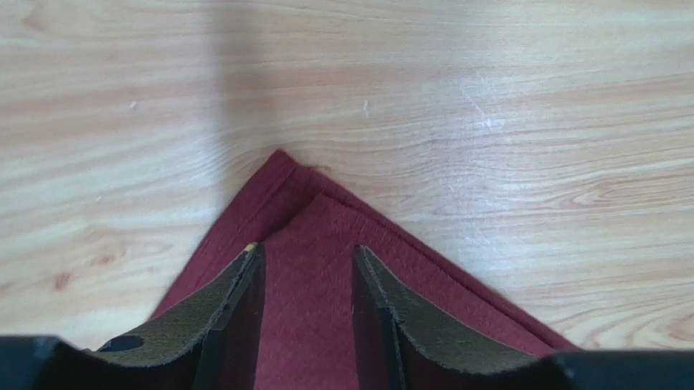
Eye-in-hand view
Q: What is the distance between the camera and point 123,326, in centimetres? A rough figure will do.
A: 19 centimetres.
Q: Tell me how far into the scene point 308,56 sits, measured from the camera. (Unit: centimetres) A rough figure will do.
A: The camera is 16 centimetres from point 308,56.
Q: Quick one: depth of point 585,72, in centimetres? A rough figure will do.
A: Around 17 centimetres.
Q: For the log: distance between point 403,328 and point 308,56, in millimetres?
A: Straight line: 106 millimetres.
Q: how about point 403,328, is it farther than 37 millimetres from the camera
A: Yes.
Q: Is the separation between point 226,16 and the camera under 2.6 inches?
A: No.
